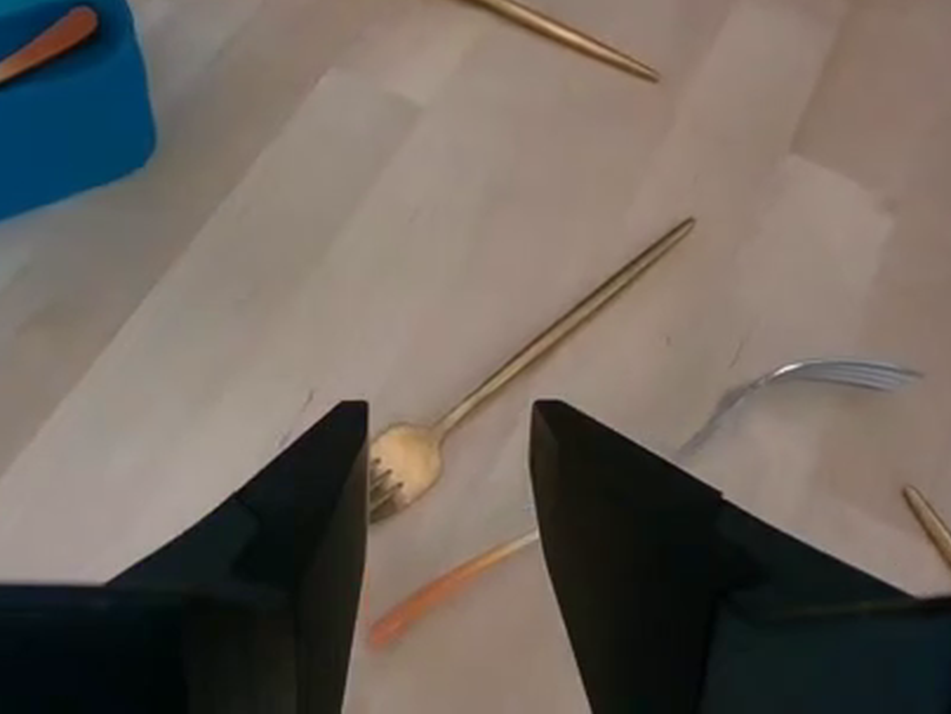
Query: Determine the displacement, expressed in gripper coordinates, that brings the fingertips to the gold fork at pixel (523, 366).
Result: right by 41 mm; down by 60 mm; forward by 150 mm
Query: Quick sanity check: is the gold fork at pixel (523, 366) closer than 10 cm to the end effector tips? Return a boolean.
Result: false
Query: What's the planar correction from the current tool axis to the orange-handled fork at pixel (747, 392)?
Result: right by 120 mm; down by 67 mm
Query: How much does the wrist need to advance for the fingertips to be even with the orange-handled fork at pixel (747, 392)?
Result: 143 mm
